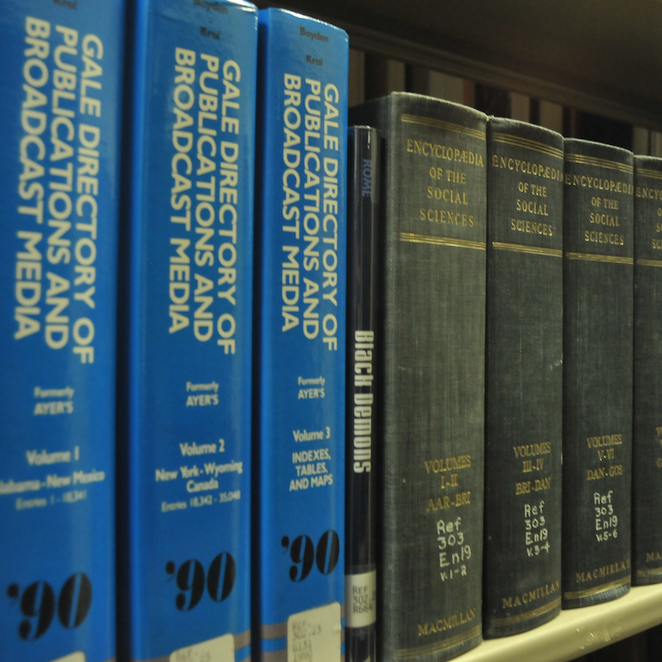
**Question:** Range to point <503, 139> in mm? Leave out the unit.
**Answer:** 502

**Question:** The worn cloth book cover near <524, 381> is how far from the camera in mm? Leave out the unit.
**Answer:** 505

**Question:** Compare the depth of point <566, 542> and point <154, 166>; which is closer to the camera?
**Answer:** point <154, 166>

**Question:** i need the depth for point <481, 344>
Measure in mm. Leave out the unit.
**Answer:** 487

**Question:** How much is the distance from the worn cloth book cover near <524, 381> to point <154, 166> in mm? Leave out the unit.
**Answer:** 230

